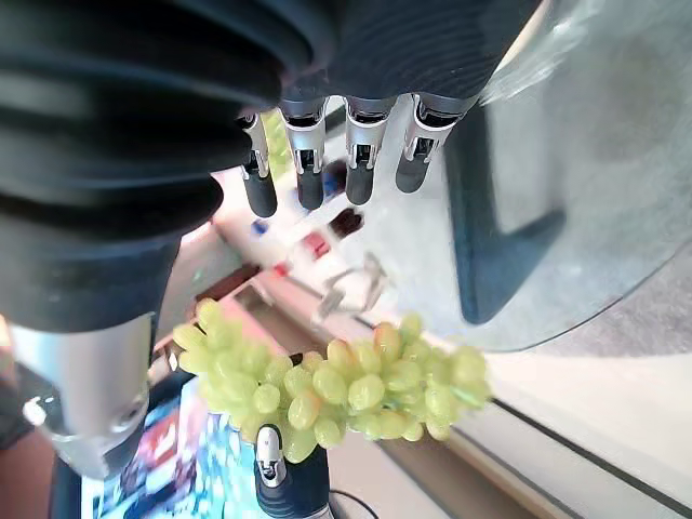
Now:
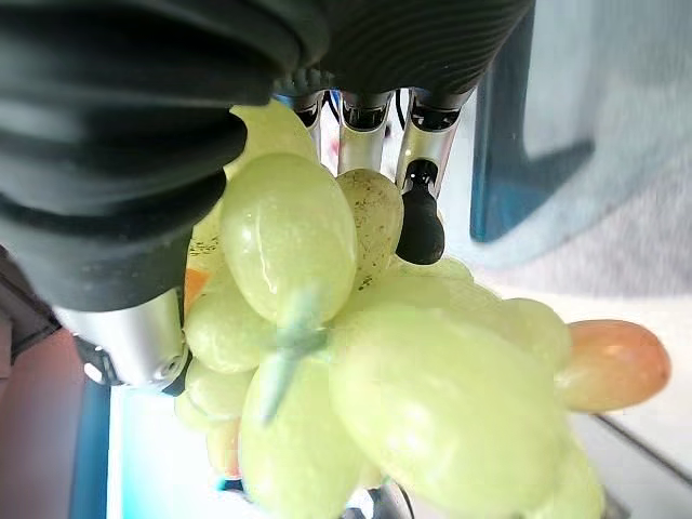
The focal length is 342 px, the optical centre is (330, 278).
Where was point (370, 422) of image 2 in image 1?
out of view
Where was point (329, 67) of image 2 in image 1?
on the gripper
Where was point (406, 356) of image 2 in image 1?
out of view
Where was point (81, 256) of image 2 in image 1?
on the gripper
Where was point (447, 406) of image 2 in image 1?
out of view
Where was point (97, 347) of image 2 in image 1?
on the gripper
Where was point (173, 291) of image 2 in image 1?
on the gripper
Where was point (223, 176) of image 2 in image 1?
on the gripper
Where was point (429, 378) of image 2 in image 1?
out of view
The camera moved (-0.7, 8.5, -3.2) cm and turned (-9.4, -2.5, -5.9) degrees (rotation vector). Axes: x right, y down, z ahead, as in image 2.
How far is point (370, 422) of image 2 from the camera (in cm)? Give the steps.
Match in image 1: out of view, so can't triangulate
Depth by eye ~ 7.1 cm
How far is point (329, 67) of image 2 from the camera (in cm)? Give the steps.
Match in image 1: it moves with the camera, so can't triangulate
Depth by eye ~ 8.2 cm
